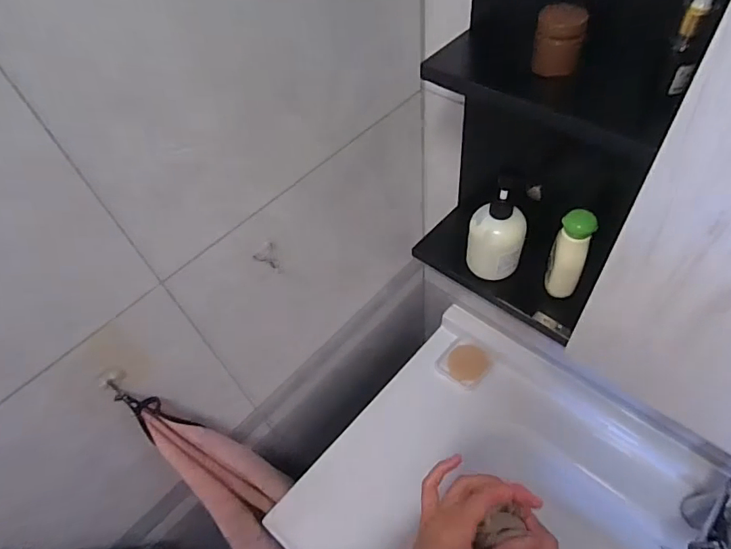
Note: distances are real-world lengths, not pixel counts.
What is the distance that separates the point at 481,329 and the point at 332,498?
39.8cm

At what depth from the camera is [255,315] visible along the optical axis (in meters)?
0.596

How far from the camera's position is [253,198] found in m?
0.493

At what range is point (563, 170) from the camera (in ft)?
1.766

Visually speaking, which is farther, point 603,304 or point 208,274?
point 208,274

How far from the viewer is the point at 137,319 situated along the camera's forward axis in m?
0.481

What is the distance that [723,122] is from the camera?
276mm

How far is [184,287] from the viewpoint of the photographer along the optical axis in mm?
490

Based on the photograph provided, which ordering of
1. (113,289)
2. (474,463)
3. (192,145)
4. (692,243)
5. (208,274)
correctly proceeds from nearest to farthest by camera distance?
1. (692,243)
2. (192,145)
3. (113,289)
4. (208,274)
5. (474,463)

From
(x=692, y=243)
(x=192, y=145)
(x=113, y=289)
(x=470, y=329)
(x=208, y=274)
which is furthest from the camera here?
(x=470, y=329)

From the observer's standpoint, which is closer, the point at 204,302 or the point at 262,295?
the point at 204,302

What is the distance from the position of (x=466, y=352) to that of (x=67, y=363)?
2.015 feet

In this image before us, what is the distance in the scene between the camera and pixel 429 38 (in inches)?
22.47

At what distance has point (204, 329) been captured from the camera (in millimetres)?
541

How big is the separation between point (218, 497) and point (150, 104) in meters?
0.512

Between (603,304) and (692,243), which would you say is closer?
(692,243)

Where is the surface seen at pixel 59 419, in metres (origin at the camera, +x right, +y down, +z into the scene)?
(-0.292, 0.140, 0.449)

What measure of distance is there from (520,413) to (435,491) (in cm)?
42.3

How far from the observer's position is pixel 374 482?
76.0cm

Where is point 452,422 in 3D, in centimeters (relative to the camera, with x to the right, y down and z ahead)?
(15.2, 25.9, 79.1)

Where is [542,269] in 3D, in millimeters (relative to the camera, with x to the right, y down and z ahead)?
(219, -4, 574)

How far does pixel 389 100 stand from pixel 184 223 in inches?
11.29

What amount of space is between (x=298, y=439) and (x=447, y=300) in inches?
15.14
